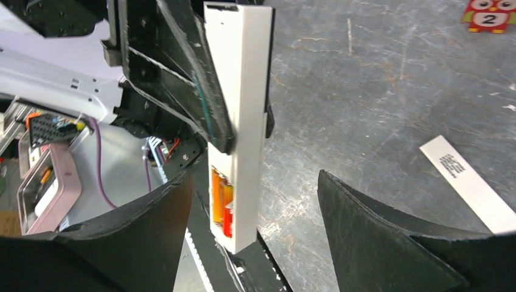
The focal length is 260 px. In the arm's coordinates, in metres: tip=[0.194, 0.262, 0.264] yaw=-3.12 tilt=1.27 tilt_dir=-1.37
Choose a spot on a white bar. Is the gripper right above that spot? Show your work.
White bar: pixel (491, 209)
Going straight down, the gripper lands at: (258, 178)
Error right in the picture: about 0.153 m
Error up in the picture: about -0.004 m
Picture right, in the arm's axes = (cos(yaw), sin(yaw)) = (cos(-3.12), sin(-3.12)) = (-1.000, -0.022)
Picture up, in the arm's axes = (-sin(yaw), cos(yaw)) = (0.022, -1.000)
Move = error right * picture right + error up * picture up = 0.153 * (-1.000, -0.022) + (-0.004) * (0.022, -1.000) = (-0.153, 0.001) m
Target = tip + move = (0.194, 0.262) + (-0.153, 0.001) = (0.041, 0.263) m
Length of the move = sqrt((-0.153)^2 + 0.001^2) = 0.153 m
Lined up (within 0.02 m)? 0.153 >= 0.02, so no
